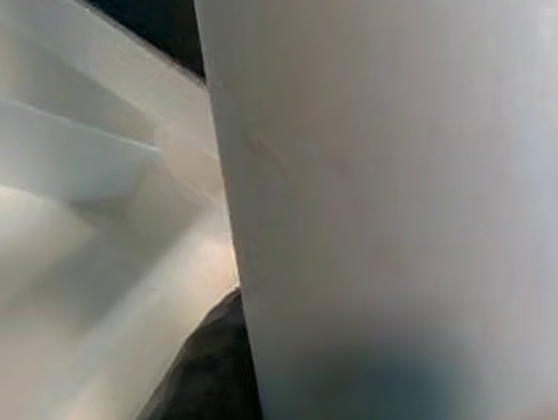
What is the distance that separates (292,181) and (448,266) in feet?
0.049

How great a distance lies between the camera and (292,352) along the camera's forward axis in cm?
6.4

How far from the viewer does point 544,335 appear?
0.190 feet

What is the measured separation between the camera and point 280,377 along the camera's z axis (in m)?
0.065

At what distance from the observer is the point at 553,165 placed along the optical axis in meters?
0.058

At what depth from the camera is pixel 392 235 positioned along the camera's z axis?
0.057 meters

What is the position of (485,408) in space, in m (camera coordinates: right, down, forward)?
(0.017, 0.017, 0.058)

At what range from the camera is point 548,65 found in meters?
0.057

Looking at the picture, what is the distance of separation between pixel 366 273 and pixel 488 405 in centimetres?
1.5

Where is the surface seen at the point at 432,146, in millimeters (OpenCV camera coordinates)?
(12, -5, 55)

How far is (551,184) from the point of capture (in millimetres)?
58

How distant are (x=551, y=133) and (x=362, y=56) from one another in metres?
0.017

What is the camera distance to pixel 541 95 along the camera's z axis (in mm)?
57

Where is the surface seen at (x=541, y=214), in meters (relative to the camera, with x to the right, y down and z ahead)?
(0.022, 0.000, 0.057)

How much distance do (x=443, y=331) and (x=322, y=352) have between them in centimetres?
1.1

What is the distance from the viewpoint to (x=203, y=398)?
0.066 m

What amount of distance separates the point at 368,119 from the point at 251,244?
0.016 metres
